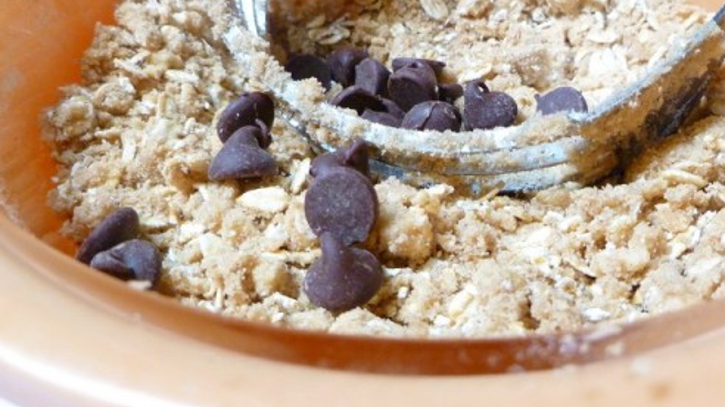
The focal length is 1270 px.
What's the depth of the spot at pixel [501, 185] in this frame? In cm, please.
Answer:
The depth is 19.9 cm.
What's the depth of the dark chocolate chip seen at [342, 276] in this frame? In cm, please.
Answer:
The depth is 17.2 cm.
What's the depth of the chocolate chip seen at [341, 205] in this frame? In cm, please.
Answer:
The depth is 18.2 cm.
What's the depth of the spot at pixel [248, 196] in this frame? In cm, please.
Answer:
The depth is 19.4 cm.
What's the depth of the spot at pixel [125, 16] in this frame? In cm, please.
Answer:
The depth is 22.0 cm.
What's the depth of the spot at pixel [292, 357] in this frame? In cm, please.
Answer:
The depth is 13.7 cm.
